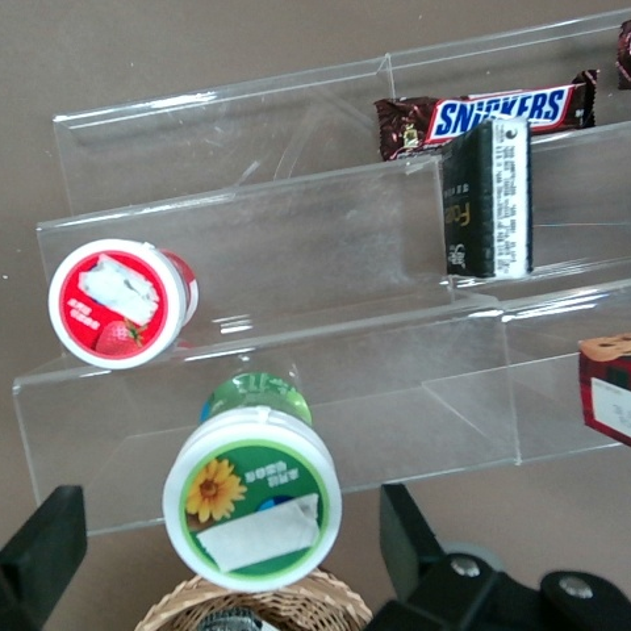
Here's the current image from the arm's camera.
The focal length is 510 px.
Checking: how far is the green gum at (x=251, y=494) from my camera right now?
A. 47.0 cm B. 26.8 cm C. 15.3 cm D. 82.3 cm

C. 15.3 cm

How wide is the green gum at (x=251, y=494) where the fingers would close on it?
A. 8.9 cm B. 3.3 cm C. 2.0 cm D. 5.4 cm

D. 5.4 cm

